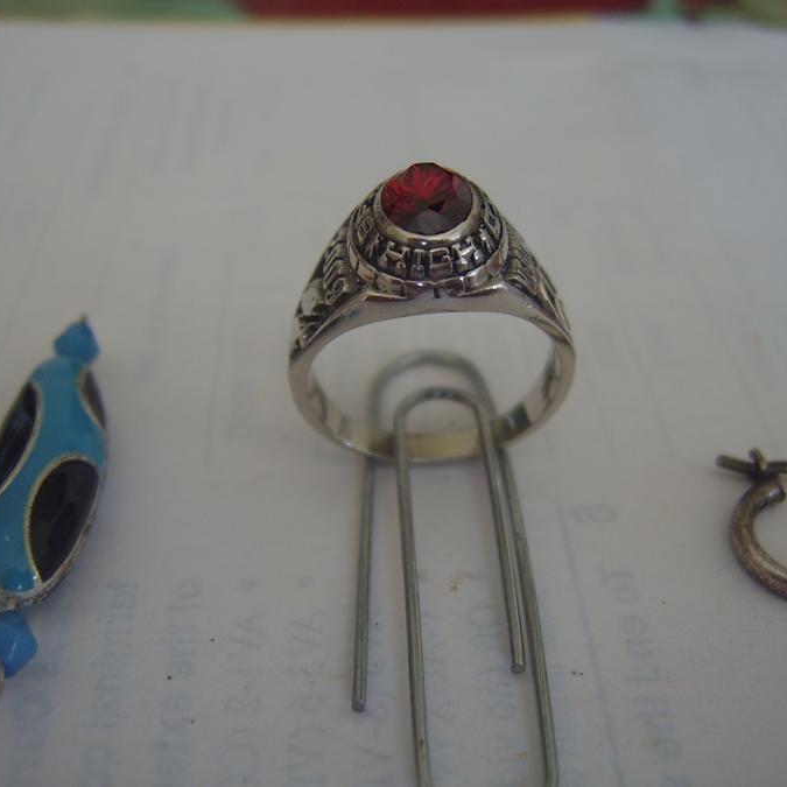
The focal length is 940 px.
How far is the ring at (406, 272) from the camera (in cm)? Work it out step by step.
Edge pixels: (430, 163), (430, 463)
Real size ≈ 2.3 cm
Size in the image = 463 − 163 = 300 px
Depth = focal length × real size ÷ size in the image = 940 × 2.3 ÷ 300 = 7.2 cm
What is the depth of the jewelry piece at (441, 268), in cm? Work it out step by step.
Edge pixels: (433, 163), (433, 464)
Real size ≈ 2.3 cm
Size in the image = 464 − 163 = 301 px
Depth = focal length × real size ÷ size in the image = 940 × 2.3 ÷ 301 = 7.2 cm
